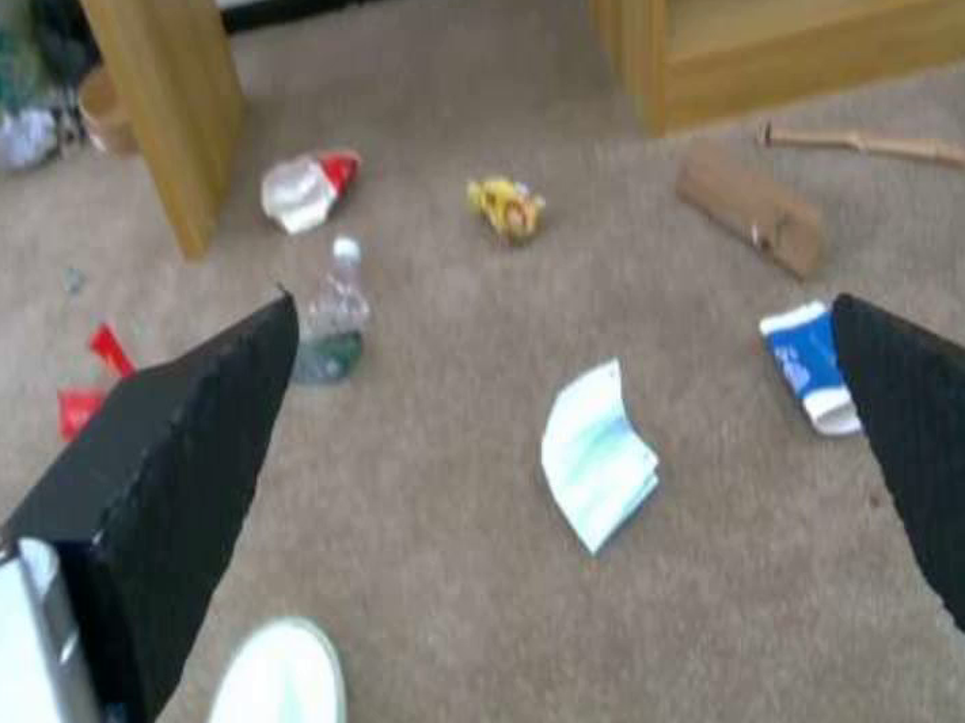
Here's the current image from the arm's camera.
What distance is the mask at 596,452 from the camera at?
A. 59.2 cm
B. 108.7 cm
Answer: A.
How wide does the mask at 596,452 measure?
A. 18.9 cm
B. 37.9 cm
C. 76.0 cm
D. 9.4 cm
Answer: D.
